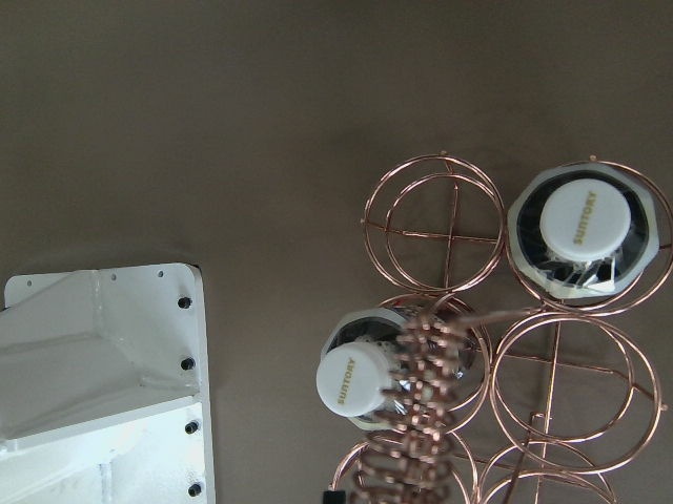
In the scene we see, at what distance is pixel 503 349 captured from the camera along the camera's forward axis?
38.9 centimetres

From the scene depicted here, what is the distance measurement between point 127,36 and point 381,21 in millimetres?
287

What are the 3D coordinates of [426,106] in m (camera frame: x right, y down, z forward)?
(0.078, -0.129, 0.425)

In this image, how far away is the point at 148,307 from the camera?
516mm

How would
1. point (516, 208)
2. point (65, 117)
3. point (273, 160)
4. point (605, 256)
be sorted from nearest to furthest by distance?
point (605, 256)
point (516, 208)
point (273, 160)
point (65, 117)

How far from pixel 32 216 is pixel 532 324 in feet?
1.84

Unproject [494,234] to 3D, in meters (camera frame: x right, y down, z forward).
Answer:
(0.131, -0.017, 0.405)

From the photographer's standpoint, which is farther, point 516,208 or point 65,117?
point 65,117

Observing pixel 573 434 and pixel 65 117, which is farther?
pixel 65 117

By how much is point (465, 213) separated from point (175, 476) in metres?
0.39

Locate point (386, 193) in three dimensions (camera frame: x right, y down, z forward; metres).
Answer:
(0.044, -0.055, 0.437)

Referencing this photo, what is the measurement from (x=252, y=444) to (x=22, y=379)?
214 mm

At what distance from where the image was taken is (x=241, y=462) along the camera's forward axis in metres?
0.48

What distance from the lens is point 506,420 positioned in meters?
0.40

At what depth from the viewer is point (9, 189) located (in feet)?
1.95

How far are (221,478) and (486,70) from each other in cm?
45.6

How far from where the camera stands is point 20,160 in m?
0.59

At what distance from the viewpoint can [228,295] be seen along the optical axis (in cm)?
49.0

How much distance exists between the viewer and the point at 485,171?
1.341ft

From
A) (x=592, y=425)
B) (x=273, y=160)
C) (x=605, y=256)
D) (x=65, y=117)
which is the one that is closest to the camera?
(x=605, y=256)

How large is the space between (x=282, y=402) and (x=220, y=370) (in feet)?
0.24

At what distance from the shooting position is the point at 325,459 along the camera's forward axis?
1.486 ft

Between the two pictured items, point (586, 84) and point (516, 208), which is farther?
point (586, 84)
